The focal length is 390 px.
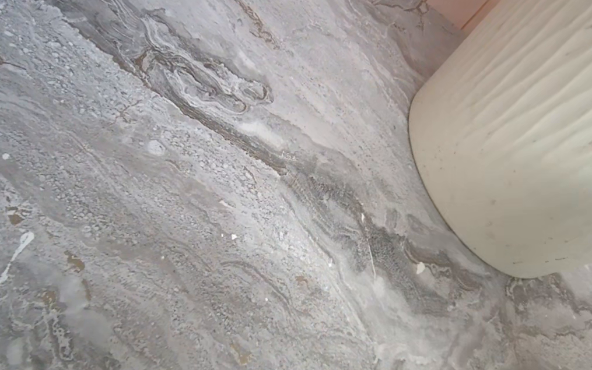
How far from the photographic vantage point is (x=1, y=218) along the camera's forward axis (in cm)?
18.6

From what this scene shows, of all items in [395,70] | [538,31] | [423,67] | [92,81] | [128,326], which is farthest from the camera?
[423,67]

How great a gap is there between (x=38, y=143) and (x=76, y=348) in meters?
0.105

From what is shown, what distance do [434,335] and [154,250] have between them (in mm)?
209

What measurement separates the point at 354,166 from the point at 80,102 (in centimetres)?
20.2

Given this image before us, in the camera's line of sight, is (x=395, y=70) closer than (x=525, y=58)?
No

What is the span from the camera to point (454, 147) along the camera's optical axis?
0.334 m

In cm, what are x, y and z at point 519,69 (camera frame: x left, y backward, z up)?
(-15.6, -28.9, 7.4)

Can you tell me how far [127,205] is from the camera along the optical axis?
220 mm

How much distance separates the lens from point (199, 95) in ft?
0.927

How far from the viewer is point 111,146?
23.2 centimetres

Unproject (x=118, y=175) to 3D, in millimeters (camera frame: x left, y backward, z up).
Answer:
(102, -225, 4)

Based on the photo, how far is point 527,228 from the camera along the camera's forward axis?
12.25 inches

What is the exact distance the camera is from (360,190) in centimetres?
31.9

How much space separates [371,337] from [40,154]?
0.737 feet

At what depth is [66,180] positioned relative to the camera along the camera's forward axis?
21.0cm

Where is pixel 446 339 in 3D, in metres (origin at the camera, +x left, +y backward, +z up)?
(-0.114, -0.291, -0.112)

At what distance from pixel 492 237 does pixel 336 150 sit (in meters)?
0.150

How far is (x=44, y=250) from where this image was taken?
188 mm

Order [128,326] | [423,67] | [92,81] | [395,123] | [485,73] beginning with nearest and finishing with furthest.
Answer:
[128,326] → [92,81] → [485,73] → [395,123] → [423,67]

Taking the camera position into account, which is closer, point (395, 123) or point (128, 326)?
point (128, 326)

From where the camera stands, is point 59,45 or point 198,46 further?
point 198,46

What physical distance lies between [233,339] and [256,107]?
0.163m
